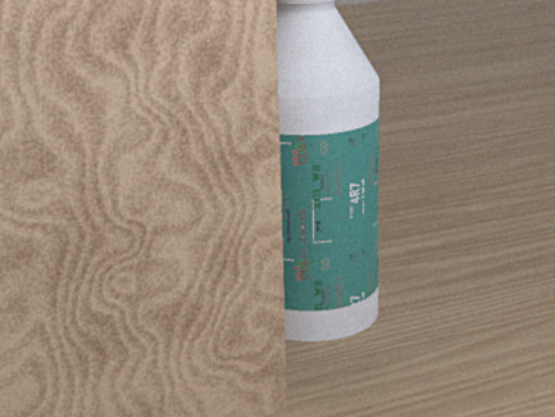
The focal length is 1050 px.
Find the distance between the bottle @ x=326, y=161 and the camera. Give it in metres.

about 0.448m

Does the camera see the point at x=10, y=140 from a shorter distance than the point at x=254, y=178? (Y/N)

Y

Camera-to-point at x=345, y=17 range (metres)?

about 1.223m

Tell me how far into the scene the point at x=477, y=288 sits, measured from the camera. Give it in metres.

about 0.527m

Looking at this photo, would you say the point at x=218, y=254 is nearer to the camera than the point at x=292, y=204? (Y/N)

Y

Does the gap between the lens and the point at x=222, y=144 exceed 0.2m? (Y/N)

Y

